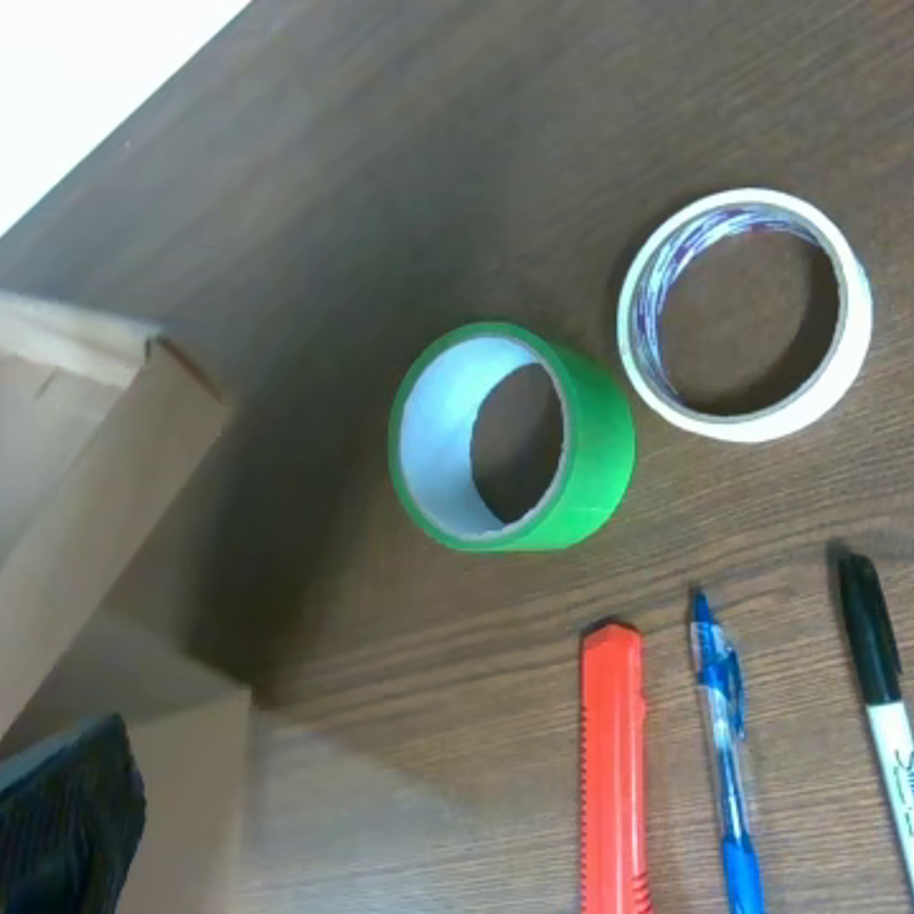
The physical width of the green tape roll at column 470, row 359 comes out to 99 millimetres.
